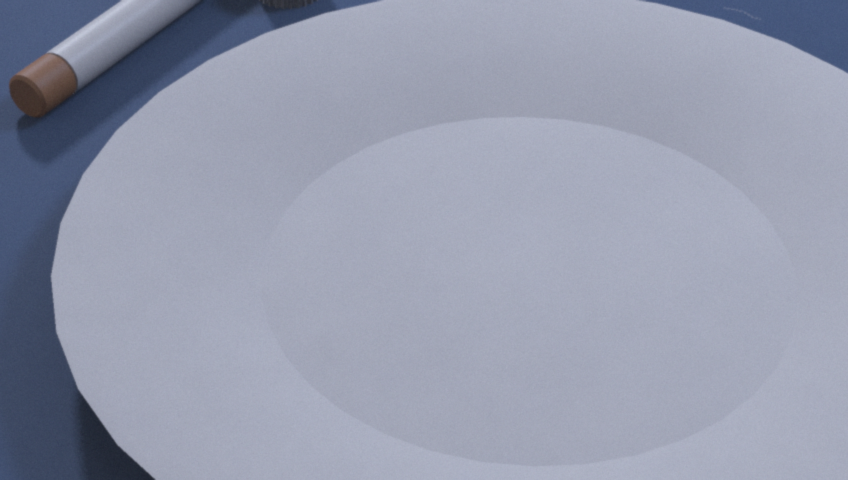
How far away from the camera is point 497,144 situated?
0.472 metres

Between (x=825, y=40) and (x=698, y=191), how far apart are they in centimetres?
9.8

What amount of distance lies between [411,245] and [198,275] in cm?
5.7

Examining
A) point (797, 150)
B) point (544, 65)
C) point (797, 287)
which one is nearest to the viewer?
point (797, 287)

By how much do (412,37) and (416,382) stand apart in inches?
5.48

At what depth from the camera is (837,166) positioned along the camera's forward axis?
0.451 metres

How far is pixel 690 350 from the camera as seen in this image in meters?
0.405

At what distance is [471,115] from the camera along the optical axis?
482 millimetres

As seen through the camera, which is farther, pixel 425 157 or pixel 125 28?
pixel 125 28

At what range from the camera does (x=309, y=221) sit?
44.4 centimetres

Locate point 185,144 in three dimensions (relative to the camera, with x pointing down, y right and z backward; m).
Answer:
(-0.026, -0.066, -0.456)

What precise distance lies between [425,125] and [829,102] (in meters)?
0.115

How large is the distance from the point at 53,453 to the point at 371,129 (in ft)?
0.462

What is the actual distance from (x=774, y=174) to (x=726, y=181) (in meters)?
0.013

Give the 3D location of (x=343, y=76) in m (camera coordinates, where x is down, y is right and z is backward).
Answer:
(-0.048, -0.024, -0.485)

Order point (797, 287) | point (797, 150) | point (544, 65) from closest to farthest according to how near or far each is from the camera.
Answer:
1. point (797, 287)
2. point (797, 150)
3. point (544, 65)

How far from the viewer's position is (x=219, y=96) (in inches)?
18.58

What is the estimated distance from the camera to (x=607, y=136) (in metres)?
0.475

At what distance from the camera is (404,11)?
0.505 meters

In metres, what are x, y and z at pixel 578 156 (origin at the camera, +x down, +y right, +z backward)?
(-0.024, 0.044, -0.467)

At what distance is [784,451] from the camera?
14.59 inches
